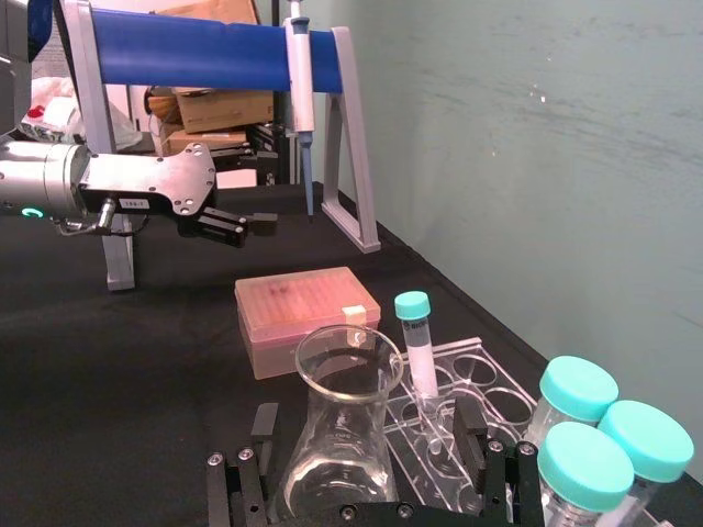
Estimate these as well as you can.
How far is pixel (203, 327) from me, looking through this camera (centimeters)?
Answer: Its depth is about 42.3 cm.
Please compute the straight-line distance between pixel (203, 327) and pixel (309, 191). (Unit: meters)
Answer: Roughly 0.214 m in a straight line.
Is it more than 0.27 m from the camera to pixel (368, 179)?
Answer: Yes
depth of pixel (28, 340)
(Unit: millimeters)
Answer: I'd estimate 388 mm.
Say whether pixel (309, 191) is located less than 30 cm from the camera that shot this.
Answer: No
